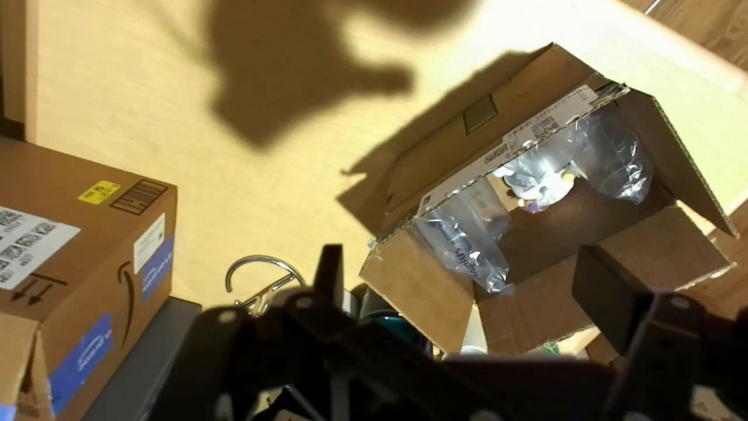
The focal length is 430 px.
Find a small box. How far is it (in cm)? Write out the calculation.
Position in the image: (557, 91)
Edges: (398, 310), (676, 133)
Apparent size = √((676 - 398)² + (310 - 133)²) = 330 px
Physical size ≈ 26.6 cm
Depth = focal length · physical size / apparent size = 430 · 26.6 / 330 = 34.7 cm
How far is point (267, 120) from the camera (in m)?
0.550
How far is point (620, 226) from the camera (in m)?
0.445
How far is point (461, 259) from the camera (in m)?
0.472
